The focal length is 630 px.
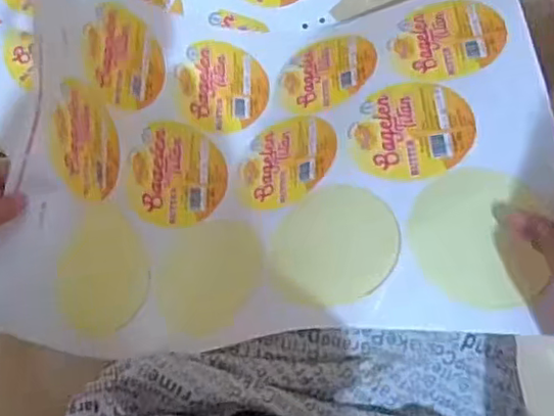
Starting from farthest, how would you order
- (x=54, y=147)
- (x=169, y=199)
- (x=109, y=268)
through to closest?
(x=169, y=199) > (x=109, y=268) > (x=54, y=147)

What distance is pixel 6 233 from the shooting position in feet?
1.433

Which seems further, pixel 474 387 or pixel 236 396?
pixel 474 387

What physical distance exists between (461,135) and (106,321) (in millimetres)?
305

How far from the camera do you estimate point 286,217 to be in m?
0.499

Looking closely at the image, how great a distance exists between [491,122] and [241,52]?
24.1cm

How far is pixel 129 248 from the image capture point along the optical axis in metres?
0.502

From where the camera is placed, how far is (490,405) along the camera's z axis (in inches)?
20.96

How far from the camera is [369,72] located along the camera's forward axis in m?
0.562

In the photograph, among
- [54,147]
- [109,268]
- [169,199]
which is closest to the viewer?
[54,147]

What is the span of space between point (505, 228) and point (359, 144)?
124mm

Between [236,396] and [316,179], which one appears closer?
[236,396]

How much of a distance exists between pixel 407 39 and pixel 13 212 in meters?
0.365

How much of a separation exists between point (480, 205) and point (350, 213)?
3.51 inches

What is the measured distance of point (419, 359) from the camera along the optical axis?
481 millimetres

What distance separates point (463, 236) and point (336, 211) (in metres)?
0.088

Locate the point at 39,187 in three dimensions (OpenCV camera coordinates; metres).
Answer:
(-0.171, -0.014, 0.437)

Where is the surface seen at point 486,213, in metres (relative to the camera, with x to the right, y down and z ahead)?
(0.142, 0.002, 0.468)

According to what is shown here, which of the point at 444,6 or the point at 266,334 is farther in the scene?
the point at 444,6

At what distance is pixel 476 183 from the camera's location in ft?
1.559

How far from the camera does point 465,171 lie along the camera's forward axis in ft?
1.576

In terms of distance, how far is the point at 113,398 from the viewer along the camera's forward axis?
443mm

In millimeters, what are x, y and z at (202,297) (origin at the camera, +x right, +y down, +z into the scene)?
(-62, 73, 524)
